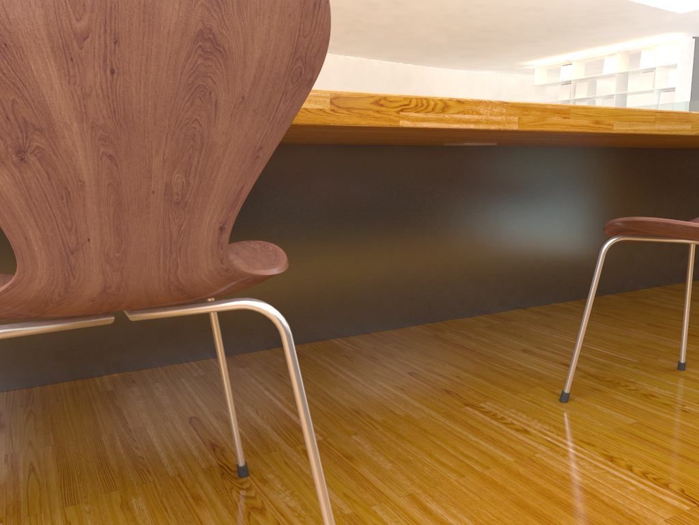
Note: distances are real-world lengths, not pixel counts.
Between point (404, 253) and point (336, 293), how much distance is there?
0.25 metres

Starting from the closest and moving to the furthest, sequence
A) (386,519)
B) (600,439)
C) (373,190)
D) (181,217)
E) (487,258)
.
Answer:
(181,217) → (386,519) → (600,439) → (373,190) → (487,258)

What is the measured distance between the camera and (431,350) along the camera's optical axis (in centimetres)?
165

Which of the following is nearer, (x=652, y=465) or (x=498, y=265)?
(x=652, y=465)

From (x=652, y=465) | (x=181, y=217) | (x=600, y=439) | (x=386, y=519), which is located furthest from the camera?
(x=600, y=439)

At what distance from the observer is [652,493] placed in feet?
3.05

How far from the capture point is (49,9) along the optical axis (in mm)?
458

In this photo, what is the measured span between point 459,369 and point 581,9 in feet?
24.7

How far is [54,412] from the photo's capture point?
1.25 metres

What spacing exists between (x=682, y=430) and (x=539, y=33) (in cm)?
885

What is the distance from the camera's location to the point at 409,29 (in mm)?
9089

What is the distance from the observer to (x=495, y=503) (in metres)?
0.91

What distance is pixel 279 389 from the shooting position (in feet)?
4.50

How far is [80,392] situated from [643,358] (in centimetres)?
138

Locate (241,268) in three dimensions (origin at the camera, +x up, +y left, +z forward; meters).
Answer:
(-0.01, 0.11, 0.61)

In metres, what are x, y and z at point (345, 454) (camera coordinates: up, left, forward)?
(-0.34, 0.01, 1.06)

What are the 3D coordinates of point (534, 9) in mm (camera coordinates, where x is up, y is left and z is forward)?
(3248, -2378, 7795)

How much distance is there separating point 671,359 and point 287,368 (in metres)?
0.99

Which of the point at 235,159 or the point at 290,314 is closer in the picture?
the point at 235,159

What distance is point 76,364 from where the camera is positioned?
1.43 m

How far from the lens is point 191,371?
1.49 metres

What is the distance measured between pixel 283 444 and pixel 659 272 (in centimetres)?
196

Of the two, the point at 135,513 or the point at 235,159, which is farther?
the point at 135,513
